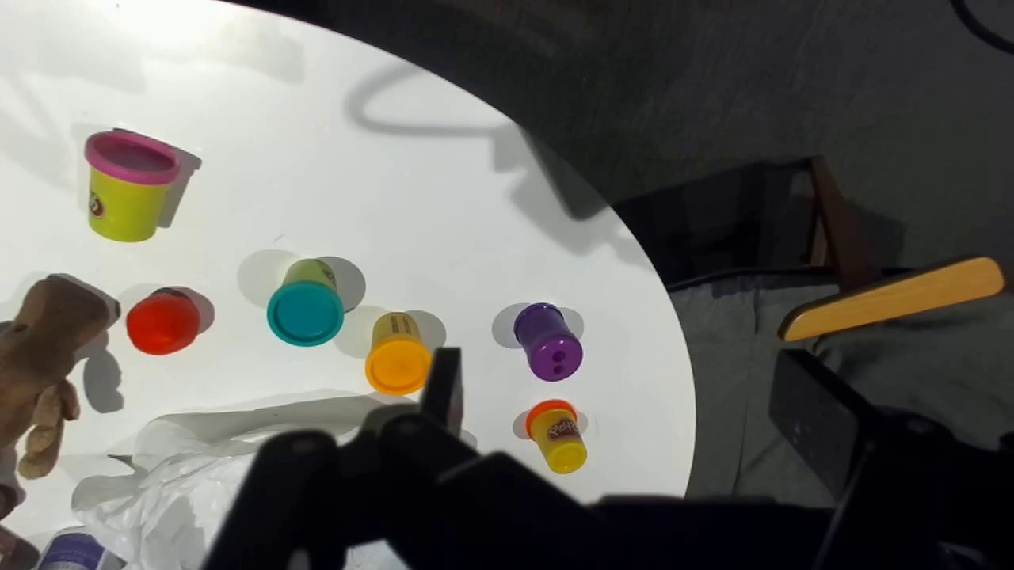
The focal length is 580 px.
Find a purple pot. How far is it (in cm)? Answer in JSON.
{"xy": [543, 335], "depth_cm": 46.9}
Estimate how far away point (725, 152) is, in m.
1.346
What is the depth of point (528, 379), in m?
0.547
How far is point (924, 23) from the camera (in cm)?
129.5
